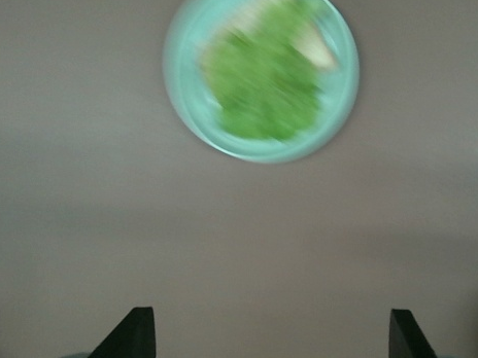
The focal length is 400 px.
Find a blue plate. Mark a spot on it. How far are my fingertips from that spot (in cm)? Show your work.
Where the fingertips would meet: at (271, 333), depth: about 16.4 cm
Blue plate: at (216, 0), depth: about 43.9 cm
Ahead = object depth - fingertip depth = 43.9 - 16.4 = 27.5 cm
Right of the fingertips: about -7.8 cm
Down from the fingertips: about -26.3 cm
Distance = sqrt(ahead^2 + right^2 + down^2) = sqrt(27.5^2 + (-7.8)^2 + (-26.3)^2) = 38.8 cm
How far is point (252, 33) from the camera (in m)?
0.419
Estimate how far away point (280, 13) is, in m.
0.418
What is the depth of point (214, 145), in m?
0.439
